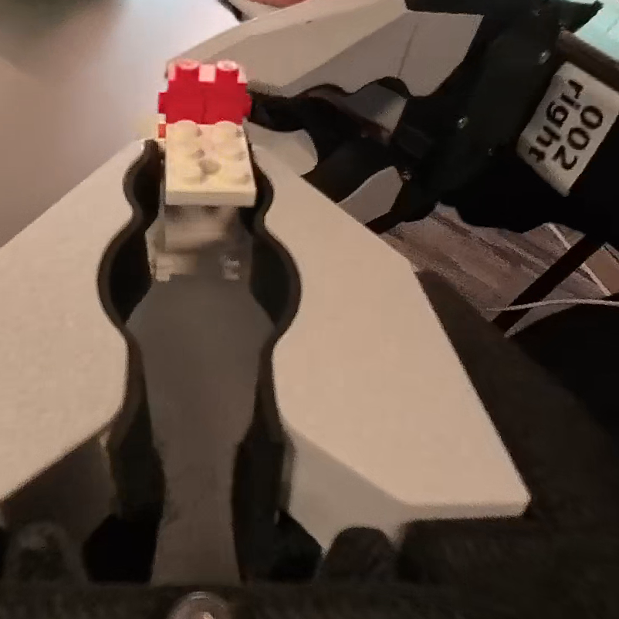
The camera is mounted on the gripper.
Input: how far is the point at (321,482) from the point at (580,362) in real life
Output: about 10.4 inches
Input: Which is the more distant of the point at (429,576) and the point at (580,362)?
Output: the point at (580,362)
Input: Depth of the point at (84,458) from the viewer?
Output: about 2.7 inches
Input: Estimate the camera's range to the point at (241,312).
Output: about 11.0 inches
Input: If you measured straight from the point at (429,576) to the point at (241,312) with a ruler, what would you get?
Output: about 8.6 inches
Input: i need the depth for the point at (321,482)
Output: about 2.9 inches
